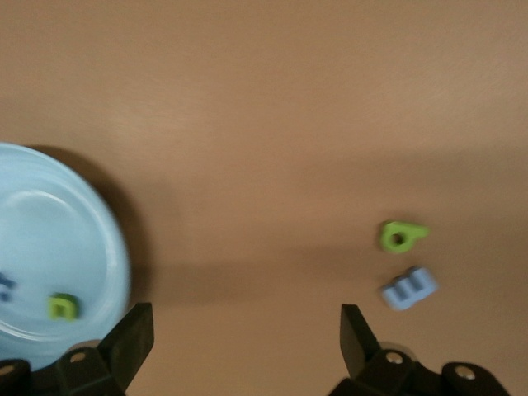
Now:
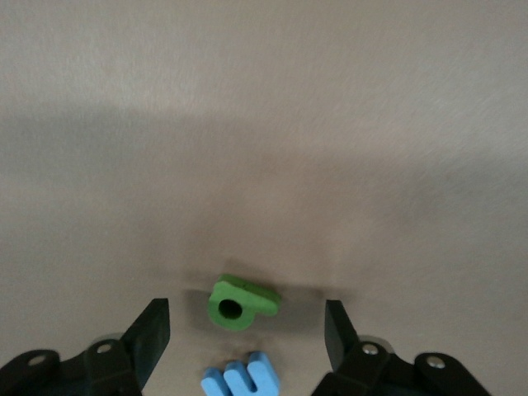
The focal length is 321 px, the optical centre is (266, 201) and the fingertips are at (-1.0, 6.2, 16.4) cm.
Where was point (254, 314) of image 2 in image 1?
[414, 237]
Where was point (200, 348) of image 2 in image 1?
[377, 273]
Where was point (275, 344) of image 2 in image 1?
[427, 257]
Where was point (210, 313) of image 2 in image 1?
[383, 244]
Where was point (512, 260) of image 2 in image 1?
out of view
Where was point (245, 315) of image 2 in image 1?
[408, 240]
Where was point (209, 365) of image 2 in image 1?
[383, 283]
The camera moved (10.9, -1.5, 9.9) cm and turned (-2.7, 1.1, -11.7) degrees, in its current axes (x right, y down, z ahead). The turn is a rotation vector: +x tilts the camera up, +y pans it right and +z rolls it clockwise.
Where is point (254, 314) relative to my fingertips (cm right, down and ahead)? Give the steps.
Match in image 1: (414, 237)
Lens distortion: small
Without the rotation = (414, 237) rotated by (2.7, -1.1, 11.7) degrees = (397, 250)
Parallax in x = 397 - 254 = 143 px
Pixels from centre = 397 - 266 = 131 px
Depth = (focal length · move right - pixels from centre · move ahead) / parallax = (321 · 10.9 - 131 · 9.9) / 143 = (3498.9 - 1296.9) / 143 = 2202 / 143 = 15.4 cm
Right of the camera = (x - centre x) · depth / focal length = (254 - 266) · 15.4 / 321 = -0.6 cm
Down from the camera = (y - centre y) · depth / focal length = (314 - 201) · 15.4 / 321 = 5.4 cm
Offset = (right, down, depth) - fingertips = (-0.6, 5.4, 15.4) - (-1.0, 6.2, 16.4) = (0.4, -0.8, -1.0) cm
If I closed now, would that point be between the fingertips? yes
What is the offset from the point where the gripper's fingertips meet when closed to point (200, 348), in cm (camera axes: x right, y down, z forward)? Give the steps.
Match in image 1: (377, 273)
Lens distortion: small
Without the rotation = (377, 273) rotated by (2.7, -1.1, 11.7) degrees = (354, 277)
Parallax in x = 354 - 200 = 154 px
Pixels from centre = 354 - 266 = 88 px
Depth = (focal length · move right - pixels from centre · move ahead) / parallax = (321 · 10.9 - 88 · 9.9) / 154 = (3498.9 - 871.2) / 154 = 2627.7 / 154 = 17.1 cm
Right of the camera = (x - centre x) · depth / focal length = (200 - 266) · 17.1 / 321 = -3.5 cm
Down from the camera = (y - centre y) · depth / focal length = (348 - 201) · 17.1 / 321 = 7.8 cm
Offset = (right, down, depth) - fingertips = (-3.5, 7.8, 17.1) - (-1.0, 6.2, 16.4) = (-2.5, 1.6, 0.7) cm
If I closed now, would that point be between the fingertips? maybe
